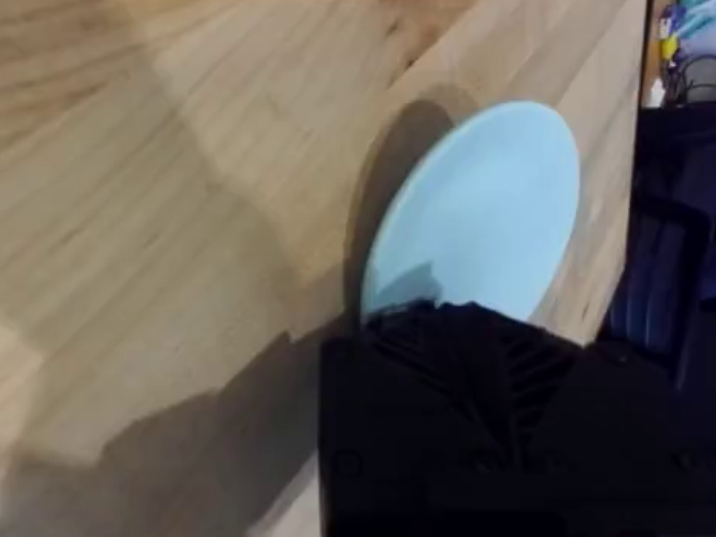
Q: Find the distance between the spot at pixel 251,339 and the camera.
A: roughly 147 mm
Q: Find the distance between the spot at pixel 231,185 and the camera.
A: roughly 130 mm
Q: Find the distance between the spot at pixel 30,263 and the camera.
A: roughly 93 mm
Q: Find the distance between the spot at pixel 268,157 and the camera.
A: roughly 139 mm
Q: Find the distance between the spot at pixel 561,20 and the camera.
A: roughly 307 mm
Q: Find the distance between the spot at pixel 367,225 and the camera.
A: roughly 169 mm
